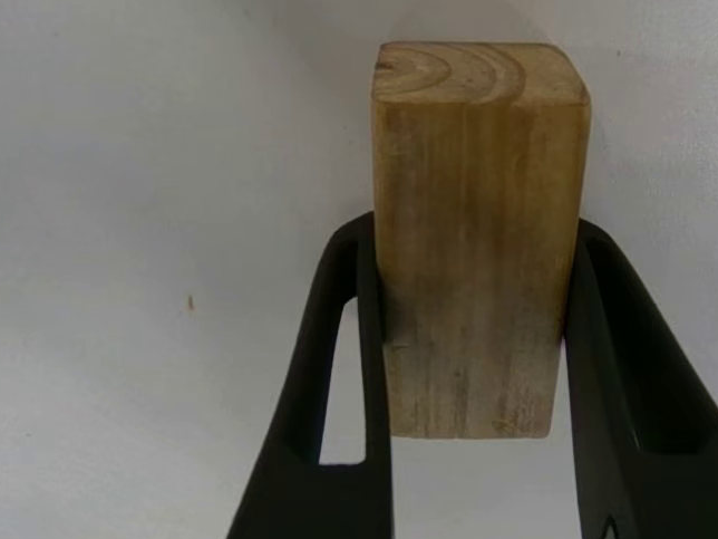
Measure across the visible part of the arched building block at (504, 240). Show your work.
Real size: about 2.8 cm
Opposite edges: (375, 240), (575, 240)
Size in pixels = 575 - 375 = 200 px
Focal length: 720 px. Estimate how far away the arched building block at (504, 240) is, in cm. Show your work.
Distance = focal length * real size / size in pixels = 720 * 2.8 / 200 = 10.1 cm
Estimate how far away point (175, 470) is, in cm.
17.3
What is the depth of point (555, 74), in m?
0.10
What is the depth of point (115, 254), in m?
0.14
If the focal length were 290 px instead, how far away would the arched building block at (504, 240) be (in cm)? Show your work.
Distance = focal length * real size / size in pixels = 290 * 2.8 / 200 = 4.1 cm
